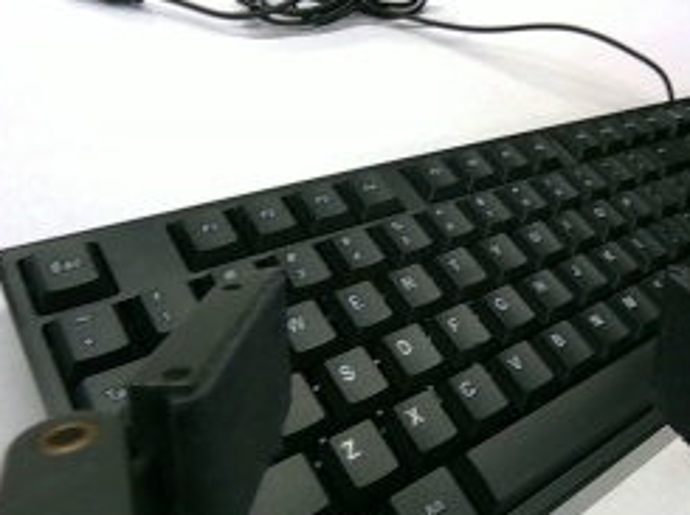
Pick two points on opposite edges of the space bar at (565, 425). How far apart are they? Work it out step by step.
Actual size: about 1.6 cm
Edge pixels: (550, 402), (584, 454)
Size in the image = sqrt((584 - 550)^2 + (454 - 402)^2) = 62 px
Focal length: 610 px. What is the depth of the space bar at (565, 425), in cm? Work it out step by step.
Depth = focal length * actual size / size in the image = 610 * 1.6 / 62 = 15.7 cm
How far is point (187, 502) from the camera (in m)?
0.070
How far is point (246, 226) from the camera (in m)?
0.184
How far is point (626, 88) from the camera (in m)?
0.377
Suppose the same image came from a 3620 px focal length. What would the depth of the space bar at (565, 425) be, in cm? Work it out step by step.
Depth = focal length * actual size / size in the image = 3620 * 1.6 / 62 = 93.4 cm
